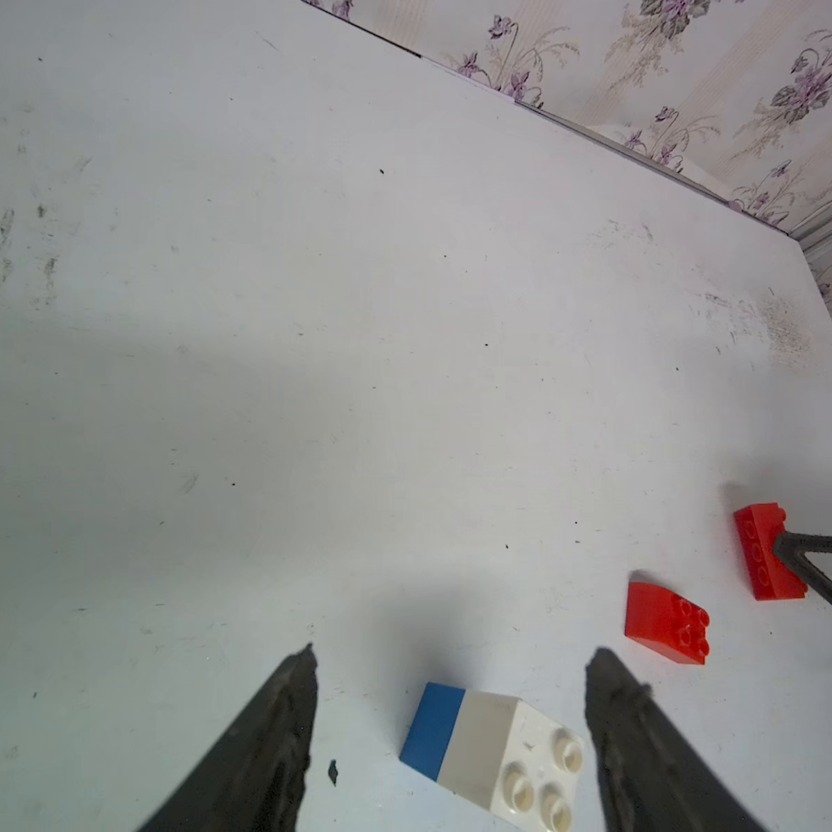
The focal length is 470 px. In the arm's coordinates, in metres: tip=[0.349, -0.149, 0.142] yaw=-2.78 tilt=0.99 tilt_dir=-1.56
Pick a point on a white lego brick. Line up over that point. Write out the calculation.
White lego brick: at (514, 760)
Where the gripper would land: (310, 658)
Offset right in the picture ≈ 0.056 m
Offset up in the picture ≈ -0.028 m
Picture right, in the arm's axes = (cos(yaw), sin(yaw)) = (cos(-2.78), sin(-2.78)) = (-0.935, -0.354)
Picture up, in the arm's axes = (-sin(yaw), cos(yaw)) = (0.354, -0.935)
Move = offset right × picture right + offset up × picture up = 0.056 × (-0.935, -0.354) + (-0.028) × (0.354, -0.935) = (-0.062, 0.006) m
Target = tip + move = (0.349, -0.149) + (-0.062, 0.006) = (0.287, -0.143) m
Distance to move = √((-0.062)² + 0.006²) = 0.062 m
Already lined up (within 0.02 m)? 0.062 ≥ 0.02, so no
